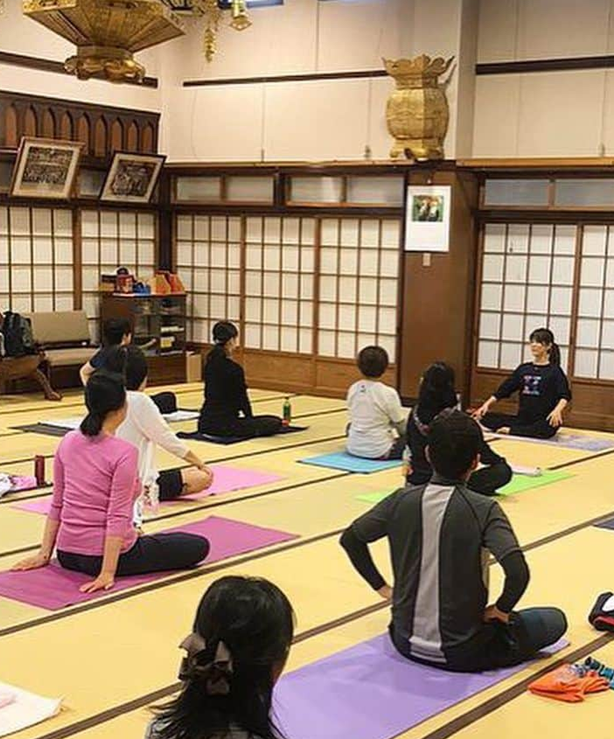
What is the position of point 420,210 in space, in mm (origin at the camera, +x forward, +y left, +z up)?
(10631, -990, 1386)

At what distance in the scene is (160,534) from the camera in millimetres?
5213

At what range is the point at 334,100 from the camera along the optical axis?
11.5m

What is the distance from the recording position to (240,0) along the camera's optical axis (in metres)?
5.01

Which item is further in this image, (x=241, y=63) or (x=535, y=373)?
(x=241, y=63)

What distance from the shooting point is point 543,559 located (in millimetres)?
5537

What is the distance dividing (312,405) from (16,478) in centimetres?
426

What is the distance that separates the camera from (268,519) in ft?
20.5

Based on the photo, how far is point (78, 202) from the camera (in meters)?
11.7

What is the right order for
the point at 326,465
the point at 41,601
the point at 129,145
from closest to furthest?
the point at 41,601 < the point at 326,465 < the point at 129,145

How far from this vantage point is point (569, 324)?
10.2 meters

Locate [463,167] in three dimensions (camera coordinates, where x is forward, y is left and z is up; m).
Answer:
(10.43, -1.34, 1.73)

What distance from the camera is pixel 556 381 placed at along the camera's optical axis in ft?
28.9

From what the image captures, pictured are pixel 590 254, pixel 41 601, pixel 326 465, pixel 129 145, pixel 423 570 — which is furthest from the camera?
pixel 129 145

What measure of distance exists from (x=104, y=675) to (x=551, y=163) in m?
7.15

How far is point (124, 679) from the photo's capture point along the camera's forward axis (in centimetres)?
393

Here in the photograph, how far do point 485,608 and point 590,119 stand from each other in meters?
6.93

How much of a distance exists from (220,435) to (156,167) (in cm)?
459

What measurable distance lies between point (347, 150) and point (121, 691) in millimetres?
8189

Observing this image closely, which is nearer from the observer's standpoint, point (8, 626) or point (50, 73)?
point (8, 626)

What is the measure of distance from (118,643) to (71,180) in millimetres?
7796

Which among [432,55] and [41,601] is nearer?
[41,601]

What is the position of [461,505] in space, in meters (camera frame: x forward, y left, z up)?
(3.75, -0.48, -0.43)
